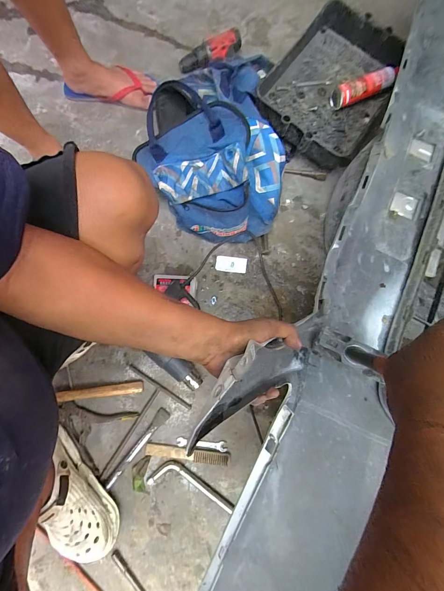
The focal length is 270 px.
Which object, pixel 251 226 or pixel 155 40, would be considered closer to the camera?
pixel 251 226

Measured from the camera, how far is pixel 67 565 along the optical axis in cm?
60.4

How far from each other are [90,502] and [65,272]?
1.799 ft

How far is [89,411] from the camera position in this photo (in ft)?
2.152

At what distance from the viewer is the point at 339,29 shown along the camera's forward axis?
81.2cm

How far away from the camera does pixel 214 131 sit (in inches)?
28.28

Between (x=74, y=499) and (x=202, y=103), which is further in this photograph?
(x=202, y=103)

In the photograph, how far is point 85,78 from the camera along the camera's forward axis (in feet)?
2.380

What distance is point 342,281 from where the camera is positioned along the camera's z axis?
1.748 ft

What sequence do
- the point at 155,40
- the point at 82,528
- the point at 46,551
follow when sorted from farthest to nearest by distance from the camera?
the point at 155,40
the point at 46,551
the point at 82,528

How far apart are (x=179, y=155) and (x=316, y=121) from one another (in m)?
0.408

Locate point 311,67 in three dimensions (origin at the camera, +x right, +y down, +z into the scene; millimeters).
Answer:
(263, -671, 808)

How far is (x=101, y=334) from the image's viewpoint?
0.317 m

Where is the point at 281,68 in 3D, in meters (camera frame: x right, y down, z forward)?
(0.167, -0.638, 0.771)

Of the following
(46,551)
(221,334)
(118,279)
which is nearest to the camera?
(118,279)

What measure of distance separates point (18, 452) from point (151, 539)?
0.529m

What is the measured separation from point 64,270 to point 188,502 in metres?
0.620

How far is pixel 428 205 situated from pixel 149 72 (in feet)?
2.796

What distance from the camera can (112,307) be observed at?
30.2 centimetres

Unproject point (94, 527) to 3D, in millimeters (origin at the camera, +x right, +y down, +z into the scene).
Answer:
(-257, 468, 553)

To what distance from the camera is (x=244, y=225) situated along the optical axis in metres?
0.683

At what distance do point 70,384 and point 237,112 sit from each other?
78.8 cm
